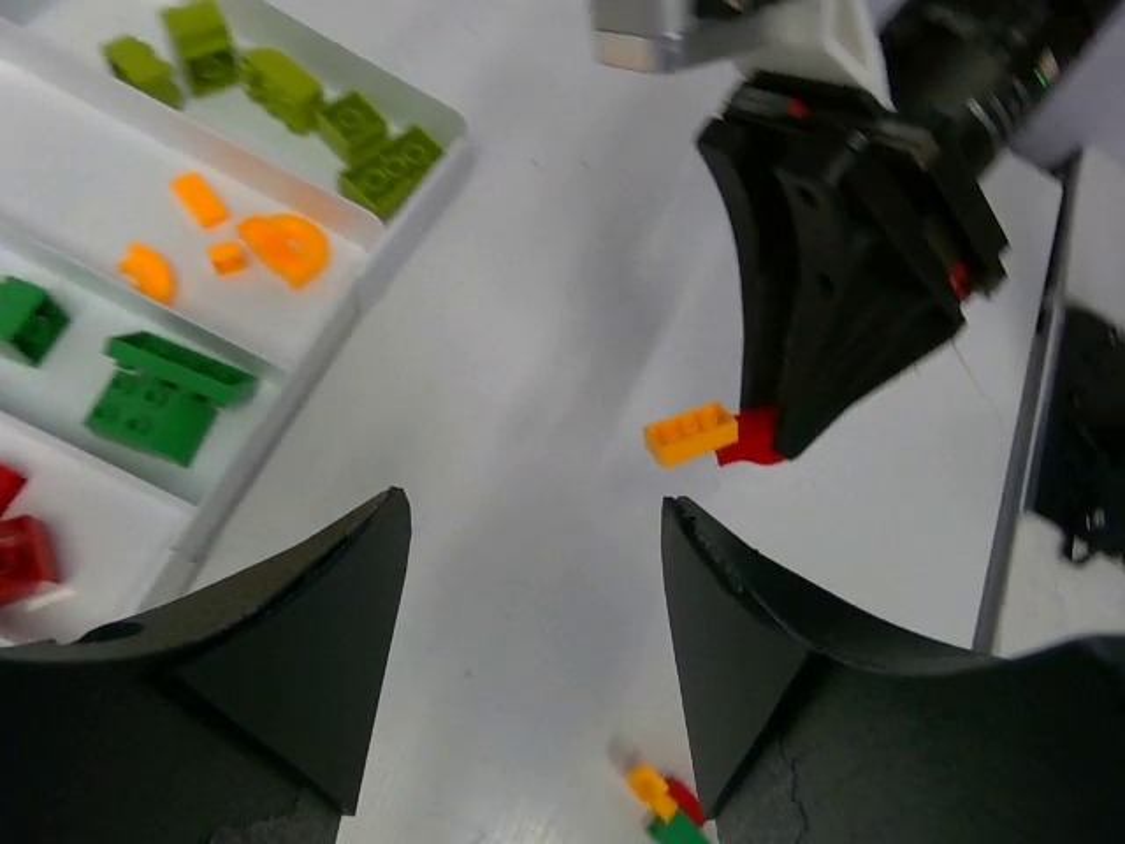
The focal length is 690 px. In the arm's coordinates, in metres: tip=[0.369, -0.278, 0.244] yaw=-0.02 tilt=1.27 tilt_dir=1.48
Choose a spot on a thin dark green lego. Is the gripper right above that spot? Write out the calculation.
Thin dark green lego: pixel (32, 320)
Where the gripper would land: (452, 619)
Error right in the image ≈ -0.219 m
Error up in the image ≈ 0.132 m
Image right, in the arm's axes = (cos(yaw), sin(yaw)) = (cos(-0.02), sin(-0.02)) = (1.000, -0.020)
Image up, in the arm's axes = (-sin(yaw), cos(yaw)) = (0.020, 1.000)
Move = error right × image right + error up × image up = -0.219 × (1.000, -0.020) + 0.132 × (0.020, 1.000) = (-0.216, 0.136) m
New position = tip + move = (0.369, -0.278) + (-0.216, 0.136) = (0.153, -0.142) m
Length of the move = √((-0.216)² + 0.136²) = 0.255 m
Lined up (within 0.02 m)? 0.255 ≥ 0.02, so no
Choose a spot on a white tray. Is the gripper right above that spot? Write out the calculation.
White tray: pixel (95, 150)
Where the gripper would land: (452, 619)
Error right in the image ≈ -0.225 m
Error up in the image ≈ 0.254 m
Image right, in the arm's axes = (cos(yaw), sin(yaw)) = (cos(-0.02), sin(-0.02)) = (1.000, -0.020)
Image up, in the arm's axes = (-sin(yaw), cos(yaw)) = (0.020, 1.000)
Move = error right × image right + error up × image up = -0.225 × (1.000, -0.020) + 0.254 × (0.020, 1.000) = (-0.220, 0.259) m
New position = tip + move = (0.369, -0.278) + (-0.220, 0.259) = (0.149, -0.019) m
Length of the move = √((-0.220)² + 0.259²) = 0.340 m
Lined up (within 0.02 m)? 0.340 ≥ 0.02, so no
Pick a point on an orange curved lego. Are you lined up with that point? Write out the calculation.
Orange curved lego: pixel (150, 271)
Where the gripper would land: (452, 619)
Error right in the image ≈ -0.179 m
Error up in the image ≈ 0.175 m
Image right, in the arm's axes = (cos(yaw), sin(yaw)) = (cos(-0.02), sin(-0.02)) = (1.000, -0.020)
Image up, in the arm's axes = (-sin(yaw), cos(yaw)) = (0.020, 1.000)
Move = error right × image right + error up × image up = -0.179 × (1.000, -0.020) + 0.175 × (0.020, 1.000) = (-0.175, 0.179) m
New position = tip + move = (0.369, -0.278) + (-0.175, 0.179) = (0.194, -0.099) m
Length of the move = √((-0.175)² + 0.179²) = 0.250 m
Lined up (within 0.02 m)? 0.250 ≥ 0.02, so no
